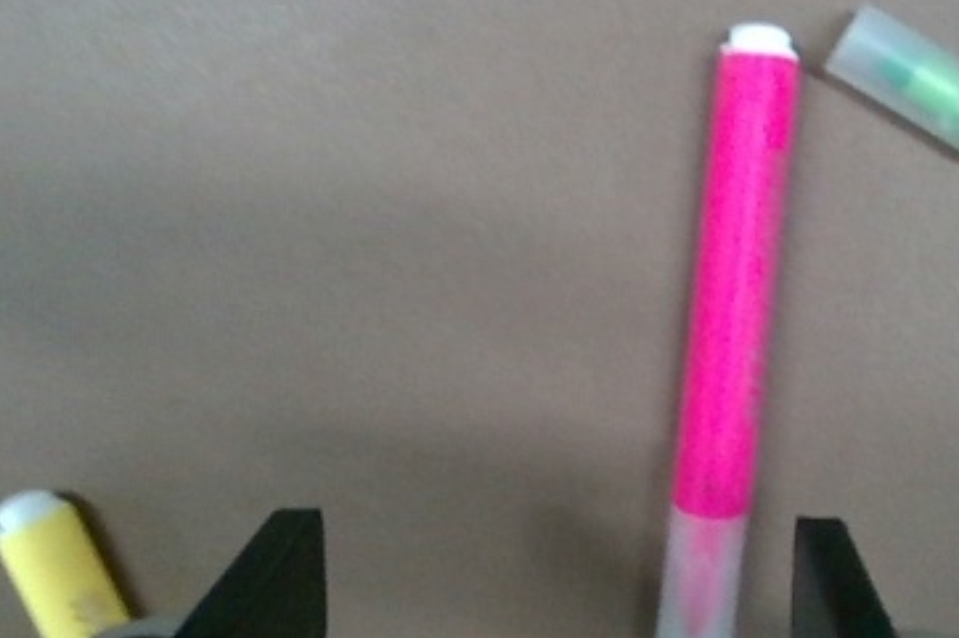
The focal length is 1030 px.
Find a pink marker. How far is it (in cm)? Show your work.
Pixel: (727, 358)
Opposite edges: (685, 355), (764, 364)
Size in the image = √((764 − 685)² + (364 − 355)²) = 80 px
Actual size ≈ 1.6 cm
Distance from the camera = focal length × actual size ÷ size in the image = 1030 × 1.6 ÷ 80 = 20.6 cm
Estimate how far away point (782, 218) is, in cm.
21.2
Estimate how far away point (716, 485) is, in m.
0.205
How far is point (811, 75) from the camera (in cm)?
21.2
